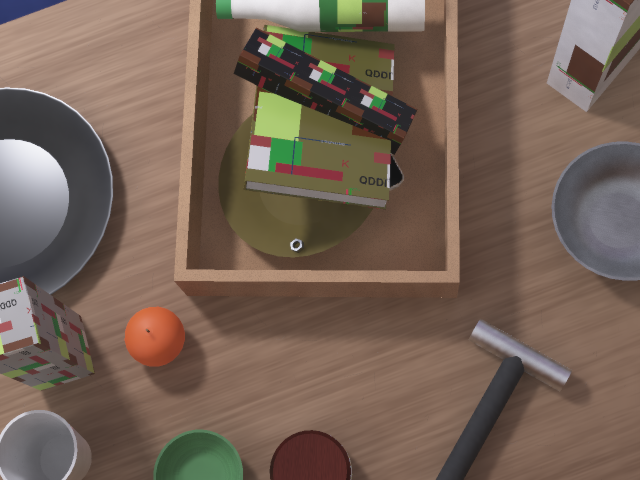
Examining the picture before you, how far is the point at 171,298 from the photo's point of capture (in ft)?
4.201

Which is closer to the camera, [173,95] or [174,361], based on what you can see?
[174,361]

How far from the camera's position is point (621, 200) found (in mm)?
1266

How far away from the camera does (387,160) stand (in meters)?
1.208

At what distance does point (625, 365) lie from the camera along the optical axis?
1.223 m

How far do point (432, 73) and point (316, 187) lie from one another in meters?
0.243

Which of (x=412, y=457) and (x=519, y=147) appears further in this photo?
(x=519, y=147)

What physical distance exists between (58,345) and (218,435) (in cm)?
19.6

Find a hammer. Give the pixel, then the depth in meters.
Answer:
[499, 392], 1.201 meters

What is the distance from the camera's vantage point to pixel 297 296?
4.163 feet

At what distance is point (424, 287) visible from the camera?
3.969ft

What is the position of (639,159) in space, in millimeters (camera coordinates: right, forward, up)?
(350, 1253, 88)

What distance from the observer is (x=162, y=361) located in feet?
4.011

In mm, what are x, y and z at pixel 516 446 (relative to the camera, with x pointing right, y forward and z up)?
(208, 1210, -219)

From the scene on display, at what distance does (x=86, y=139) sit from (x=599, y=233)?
0.590 metres

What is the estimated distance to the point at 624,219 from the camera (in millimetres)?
1260

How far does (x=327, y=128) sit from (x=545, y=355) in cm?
33.4

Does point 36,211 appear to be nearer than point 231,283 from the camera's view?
No
